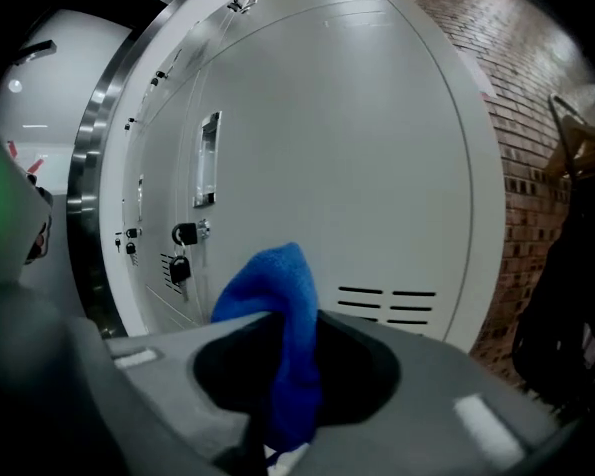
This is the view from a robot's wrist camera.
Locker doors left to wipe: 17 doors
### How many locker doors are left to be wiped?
There are 17 doors left to be wiped.

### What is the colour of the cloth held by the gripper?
Blue

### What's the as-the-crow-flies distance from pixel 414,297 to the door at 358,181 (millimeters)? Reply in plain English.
roughly 85 mm

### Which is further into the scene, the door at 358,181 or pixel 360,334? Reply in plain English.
The door at 358,181, I'd say.

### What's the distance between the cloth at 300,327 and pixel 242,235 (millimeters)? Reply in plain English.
It's about 90 mm.

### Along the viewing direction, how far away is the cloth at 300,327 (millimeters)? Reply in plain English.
It's 94 mm away.

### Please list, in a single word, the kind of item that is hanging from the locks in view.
Keys

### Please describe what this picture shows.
A gripper holds a blue cloth in front of pale grey locker doors with keys in their locks, beside a brick wall.

